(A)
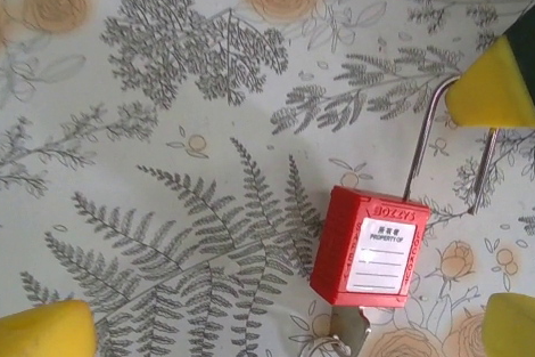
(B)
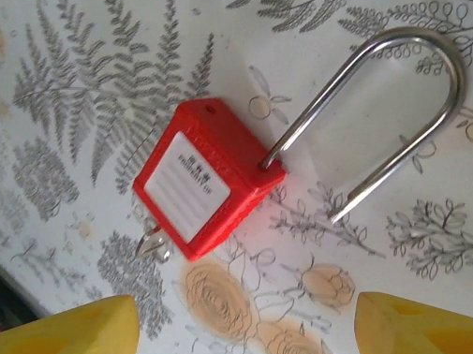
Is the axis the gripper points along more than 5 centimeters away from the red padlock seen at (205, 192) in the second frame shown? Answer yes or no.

No.

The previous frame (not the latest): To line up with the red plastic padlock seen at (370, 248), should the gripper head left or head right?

Right.

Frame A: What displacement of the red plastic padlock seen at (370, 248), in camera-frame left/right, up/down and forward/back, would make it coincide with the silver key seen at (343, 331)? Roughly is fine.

1 centimeter left, 4 centimeters down, 2 centimeters forward.

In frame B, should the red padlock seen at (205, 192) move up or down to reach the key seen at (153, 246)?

Down.

